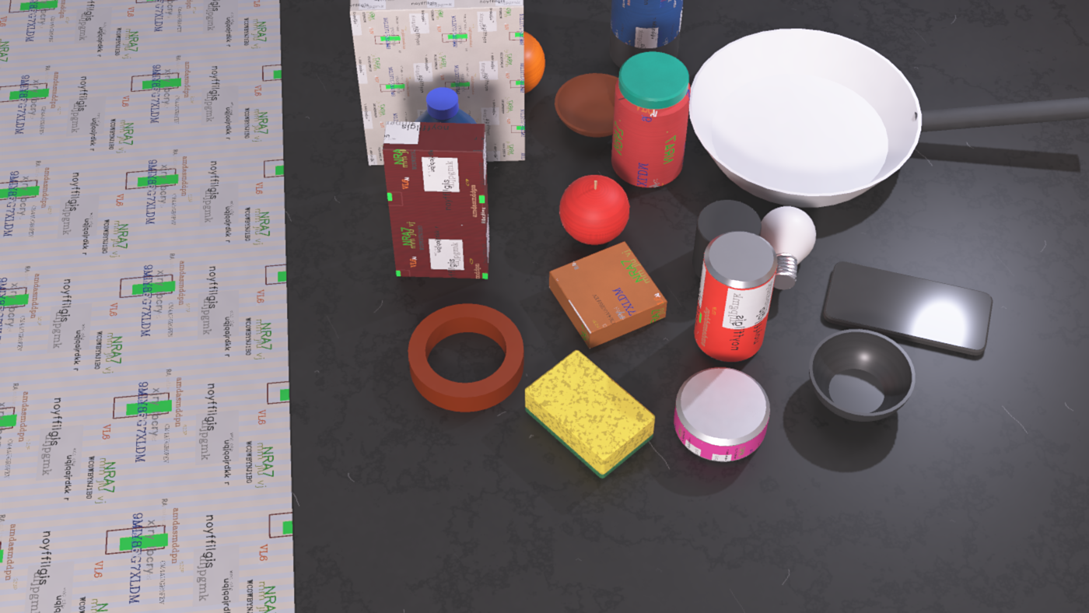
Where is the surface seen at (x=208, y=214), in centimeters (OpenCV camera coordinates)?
(-56.9, -15.6, 270.8)

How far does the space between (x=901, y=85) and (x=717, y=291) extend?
15.61 inches

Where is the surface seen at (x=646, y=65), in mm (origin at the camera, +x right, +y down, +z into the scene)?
(101, -237, 1570)

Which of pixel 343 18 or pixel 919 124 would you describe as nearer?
pixel 919 124

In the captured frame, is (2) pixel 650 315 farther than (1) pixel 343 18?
No

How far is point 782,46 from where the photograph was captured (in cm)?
172.9

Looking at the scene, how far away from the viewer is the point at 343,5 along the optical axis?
5.940ft

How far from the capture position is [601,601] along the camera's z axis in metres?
1.361

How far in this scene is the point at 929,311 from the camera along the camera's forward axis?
5.051 ft

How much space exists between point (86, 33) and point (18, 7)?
0.521 ft

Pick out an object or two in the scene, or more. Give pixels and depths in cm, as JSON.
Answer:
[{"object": "jar", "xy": [650, 119], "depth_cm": 155.9}]

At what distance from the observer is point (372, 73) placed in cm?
155.8

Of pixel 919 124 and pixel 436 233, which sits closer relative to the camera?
pixel 436 233

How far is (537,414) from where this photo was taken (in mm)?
1461

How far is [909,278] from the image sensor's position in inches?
61.59

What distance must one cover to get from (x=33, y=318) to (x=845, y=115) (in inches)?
57.28

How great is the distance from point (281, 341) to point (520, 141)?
101.0 centimetres

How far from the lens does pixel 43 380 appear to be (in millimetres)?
2500
